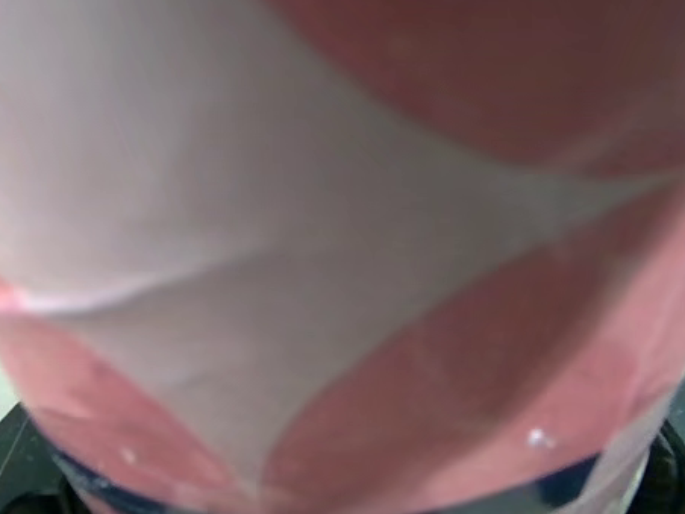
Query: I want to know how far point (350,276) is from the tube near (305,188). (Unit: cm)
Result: 0.9cm
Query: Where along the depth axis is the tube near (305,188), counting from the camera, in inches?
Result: 1.9in
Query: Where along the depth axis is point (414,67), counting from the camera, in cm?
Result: 4.9cm
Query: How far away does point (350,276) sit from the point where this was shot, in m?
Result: 0.052m
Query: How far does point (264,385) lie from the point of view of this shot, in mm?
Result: 51mm
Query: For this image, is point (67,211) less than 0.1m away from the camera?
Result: yes
